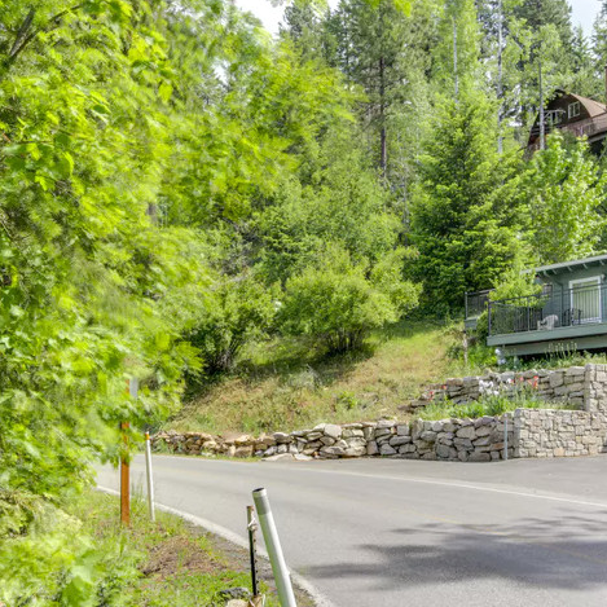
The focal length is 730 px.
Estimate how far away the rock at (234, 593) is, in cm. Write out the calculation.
Edges: (217, 593), (250, 592)
Actual span: about 26.6 cm
Apparent span = sqrt((250 - 217)^2 + (593 - 592)^2) = 33 px
Distance = focal length * actual span / apparent span = 730 * 26.6 / 33 = 588.4 cm
